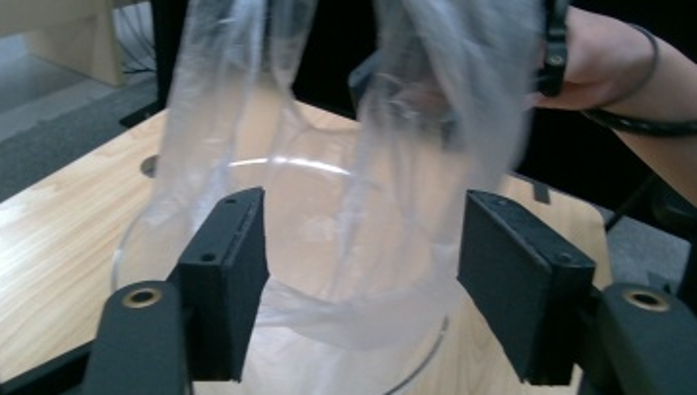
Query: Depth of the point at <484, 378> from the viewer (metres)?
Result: 0.354 m.
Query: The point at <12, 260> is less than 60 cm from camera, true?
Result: yes
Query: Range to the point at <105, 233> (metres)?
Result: About 0.394 m from the camera.
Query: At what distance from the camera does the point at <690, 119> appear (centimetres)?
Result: The depth is 30.7 cm.
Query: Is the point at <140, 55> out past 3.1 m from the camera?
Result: no
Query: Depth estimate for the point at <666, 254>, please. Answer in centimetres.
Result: Estimated at 169.4 cm.
